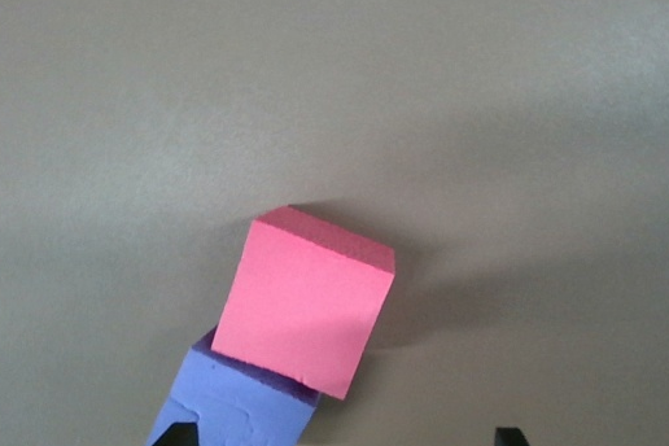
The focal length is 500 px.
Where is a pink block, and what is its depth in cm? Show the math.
Pixel: (313, 283)
Edges: (236, 273), (373, 325)
Size in pixels = sqrt((373 - 236)^2 + (325 - 273)^2) = 147 px
Actual size: about 5.9 cm
Depth = focal length * actual size / size in pixels = 500 * 5.9 / 147 = 20.1 cm
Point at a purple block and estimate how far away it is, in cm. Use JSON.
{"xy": [252, 412], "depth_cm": 21.6}
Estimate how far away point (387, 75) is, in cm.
24.1
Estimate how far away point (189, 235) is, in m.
0.261
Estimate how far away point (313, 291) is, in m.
0.203
